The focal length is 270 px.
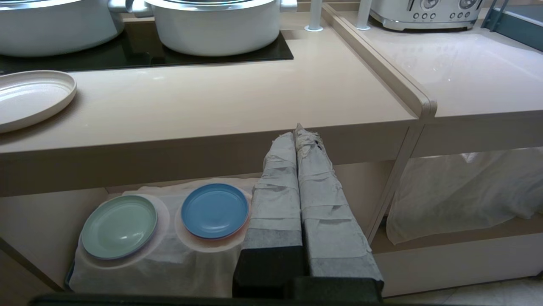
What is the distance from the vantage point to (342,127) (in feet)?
1.483

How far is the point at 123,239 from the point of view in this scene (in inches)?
29.58

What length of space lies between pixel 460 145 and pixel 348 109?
0.816 feet

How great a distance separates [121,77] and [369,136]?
0.517m

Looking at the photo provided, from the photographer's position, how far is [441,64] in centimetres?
64.1

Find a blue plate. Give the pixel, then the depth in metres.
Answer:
[215, 210], 0.823 metres

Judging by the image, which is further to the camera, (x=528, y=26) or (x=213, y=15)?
(x=528, y=26)

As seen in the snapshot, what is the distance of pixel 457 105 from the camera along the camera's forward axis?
1.652ft

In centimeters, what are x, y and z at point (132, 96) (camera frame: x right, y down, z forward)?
(-26.6, -11.2, 51.7)

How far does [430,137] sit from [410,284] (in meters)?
0.762

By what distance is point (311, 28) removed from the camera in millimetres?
816

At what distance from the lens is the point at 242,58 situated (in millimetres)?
654

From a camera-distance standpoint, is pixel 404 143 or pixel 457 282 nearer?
pixel 404 143

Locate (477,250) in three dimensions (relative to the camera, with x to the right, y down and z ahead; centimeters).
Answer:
(68.0, 31.8, 89.5)

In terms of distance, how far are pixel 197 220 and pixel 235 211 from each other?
0.366ft

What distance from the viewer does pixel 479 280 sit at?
1.077 meters

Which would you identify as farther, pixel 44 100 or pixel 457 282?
pixel 457 282

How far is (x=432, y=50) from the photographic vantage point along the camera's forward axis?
2.334 ft

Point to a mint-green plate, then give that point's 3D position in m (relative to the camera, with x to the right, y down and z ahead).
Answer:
(119, 226), at (-0.437, 0.204, 0.778)
